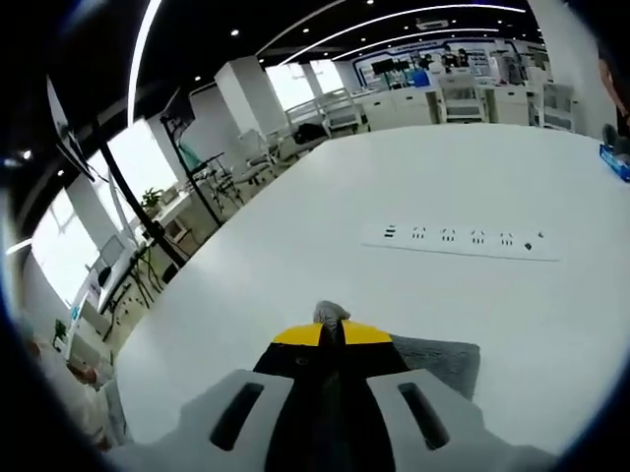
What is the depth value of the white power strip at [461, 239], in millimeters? Relative to the camera, the white power strip at [461, 239] sits at a depth of 229 mm.
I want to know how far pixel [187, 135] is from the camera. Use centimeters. Relative to the camera, pixel [187, 135] sits at a depth of 346.0 cm.
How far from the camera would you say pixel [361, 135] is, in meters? Seen from the camera, pixel [361, 135] lies at a depth of 0.785 m.
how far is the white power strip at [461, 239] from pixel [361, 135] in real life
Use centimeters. The estimated distance from the white power strip at [461, 239] to pixel [361, 135] is 68.7 cm.
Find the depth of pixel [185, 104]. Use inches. Pixel [185, 104] is at a depth of 43.2 in.
